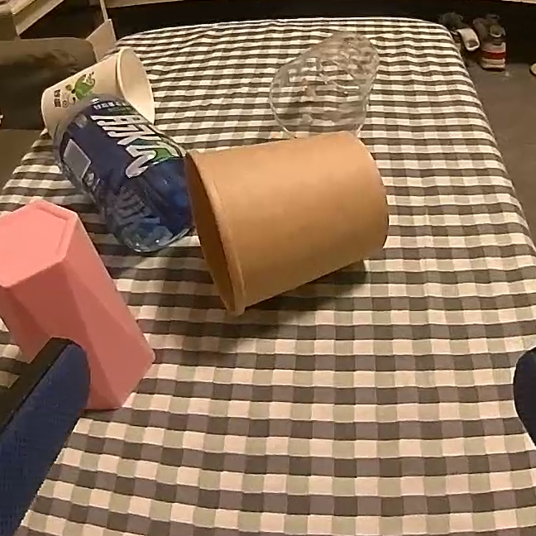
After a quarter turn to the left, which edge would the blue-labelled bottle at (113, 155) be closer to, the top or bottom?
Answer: Bottom.
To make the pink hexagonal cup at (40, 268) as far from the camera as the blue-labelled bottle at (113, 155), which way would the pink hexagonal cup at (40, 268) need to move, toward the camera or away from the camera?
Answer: Away from the camera.
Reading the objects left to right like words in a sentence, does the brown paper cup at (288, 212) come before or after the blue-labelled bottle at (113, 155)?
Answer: After.
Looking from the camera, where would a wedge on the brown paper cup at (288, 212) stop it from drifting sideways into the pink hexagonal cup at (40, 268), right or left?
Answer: Left.
